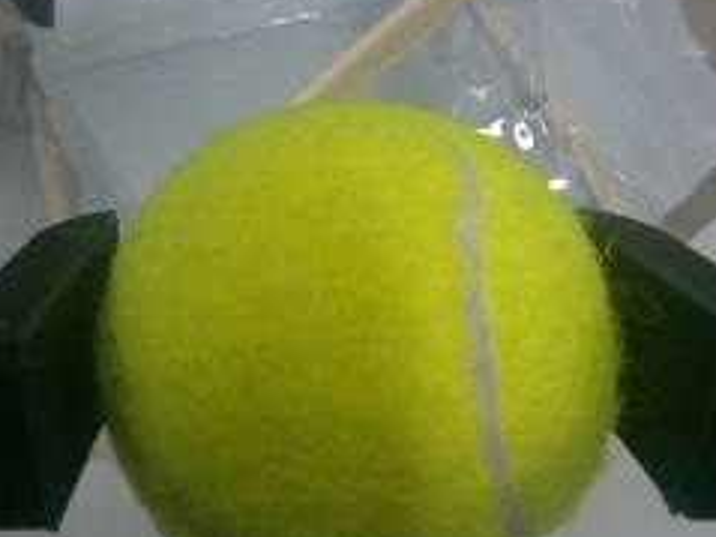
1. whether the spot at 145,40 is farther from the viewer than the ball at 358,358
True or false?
true
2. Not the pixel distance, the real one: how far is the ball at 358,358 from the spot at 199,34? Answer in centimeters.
Around 33.1 cm.
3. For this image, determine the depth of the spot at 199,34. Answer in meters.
About 0.352 m.
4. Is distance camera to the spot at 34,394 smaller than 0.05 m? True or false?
false
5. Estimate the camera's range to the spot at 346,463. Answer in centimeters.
Maybe 6.4 cm.
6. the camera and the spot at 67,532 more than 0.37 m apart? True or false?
false
